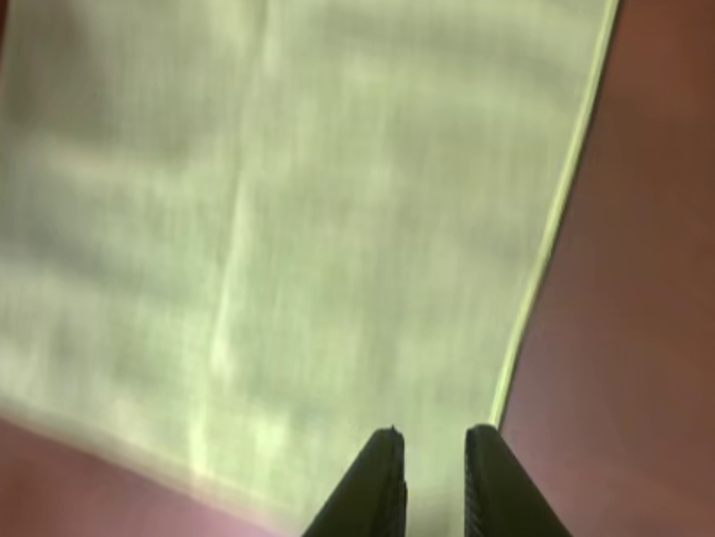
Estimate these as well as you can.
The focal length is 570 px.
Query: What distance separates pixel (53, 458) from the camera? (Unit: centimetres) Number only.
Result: 36
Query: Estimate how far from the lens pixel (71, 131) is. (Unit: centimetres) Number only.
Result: 33
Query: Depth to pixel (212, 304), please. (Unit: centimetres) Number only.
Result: 31
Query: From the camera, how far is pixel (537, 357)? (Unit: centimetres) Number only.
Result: 25
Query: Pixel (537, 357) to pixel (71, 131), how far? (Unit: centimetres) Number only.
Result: 27
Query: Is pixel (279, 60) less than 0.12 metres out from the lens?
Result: No
